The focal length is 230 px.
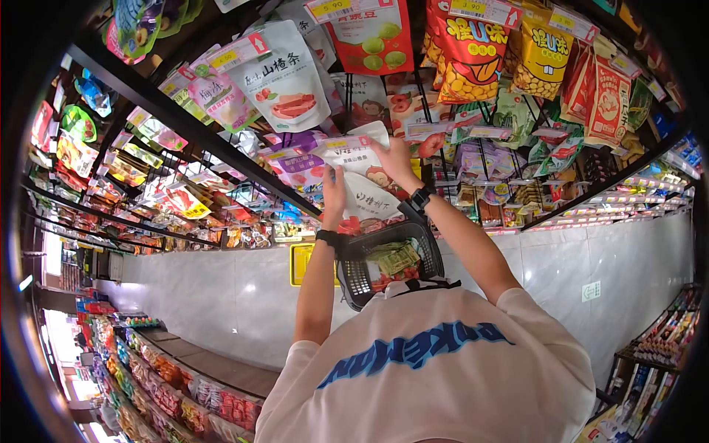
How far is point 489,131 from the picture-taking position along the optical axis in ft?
1.345

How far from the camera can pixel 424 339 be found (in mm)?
278

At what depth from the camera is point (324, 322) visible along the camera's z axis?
43.6 cm

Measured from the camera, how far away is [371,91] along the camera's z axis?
59.2 centimetres

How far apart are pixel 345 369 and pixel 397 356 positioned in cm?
7.4

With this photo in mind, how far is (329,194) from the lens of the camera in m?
0.546

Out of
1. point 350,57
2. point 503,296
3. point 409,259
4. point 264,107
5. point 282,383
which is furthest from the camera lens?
point 409,259

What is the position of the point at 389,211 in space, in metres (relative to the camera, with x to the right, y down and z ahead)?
(0.071, -0.056, 0.619)

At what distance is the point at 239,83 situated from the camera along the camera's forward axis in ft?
0.966

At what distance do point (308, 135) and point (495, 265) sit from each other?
0.509 meters

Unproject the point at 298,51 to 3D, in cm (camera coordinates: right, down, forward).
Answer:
(-10.5, -29.0, 26.8)

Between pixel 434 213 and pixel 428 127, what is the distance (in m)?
0.182

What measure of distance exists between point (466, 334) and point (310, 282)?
324 mm

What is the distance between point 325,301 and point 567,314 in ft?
6.148

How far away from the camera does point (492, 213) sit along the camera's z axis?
1329 mm

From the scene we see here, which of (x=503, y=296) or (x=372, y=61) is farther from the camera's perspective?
(x=372, y=61)

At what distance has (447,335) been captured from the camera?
263mm

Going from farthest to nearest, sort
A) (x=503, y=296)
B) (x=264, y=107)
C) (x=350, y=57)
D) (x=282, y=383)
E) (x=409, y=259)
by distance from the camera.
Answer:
1. (x=409, y=259)
2. (x=350, y=57)
3. (x=264, y=107)
4. (x=503, y=296)
5. (x=282, y=383)

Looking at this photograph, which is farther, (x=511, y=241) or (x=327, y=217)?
(x=511, y=241)

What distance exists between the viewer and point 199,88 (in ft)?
0.936

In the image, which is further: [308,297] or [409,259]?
[409,259]

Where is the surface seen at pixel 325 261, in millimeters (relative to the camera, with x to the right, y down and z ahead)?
(-85, 65, 494)

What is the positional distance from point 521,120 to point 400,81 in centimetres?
37.3
